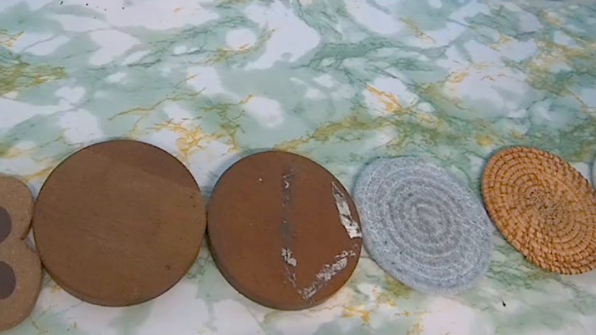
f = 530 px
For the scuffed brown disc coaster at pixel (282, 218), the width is 0.106 metres.
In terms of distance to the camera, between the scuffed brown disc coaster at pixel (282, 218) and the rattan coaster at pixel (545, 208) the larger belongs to the rattan coaster.
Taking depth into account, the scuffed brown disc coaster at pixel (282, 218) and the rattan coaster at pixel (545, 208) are 0.219 metres apart.
